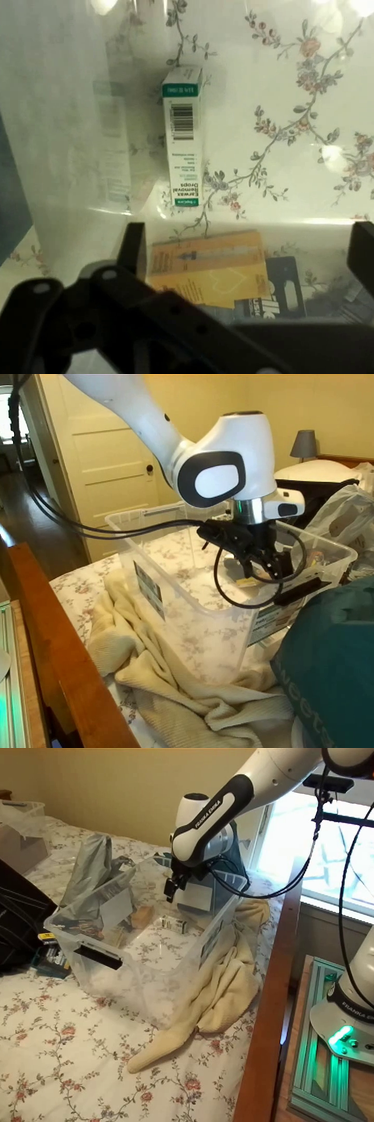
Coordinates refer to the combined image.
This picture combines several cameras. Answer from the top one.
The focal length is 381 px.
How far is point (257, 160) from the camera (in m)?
0.345
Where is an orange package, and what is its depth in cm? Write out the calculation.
Pixel: (210, 267)
Opposite edges: (201, 238), (210, 305)
Size in pixels = sqrt((210 - 201)^2 + (305 - 238)^2) = 68 px
Actual size ≈ 6.8 cm
Depth = focal length * actual size / size in pixels = 381 * 6.8 / 68 = 38.1 cm
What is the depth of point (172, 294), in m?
0.098
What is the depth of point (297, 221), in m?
0.373
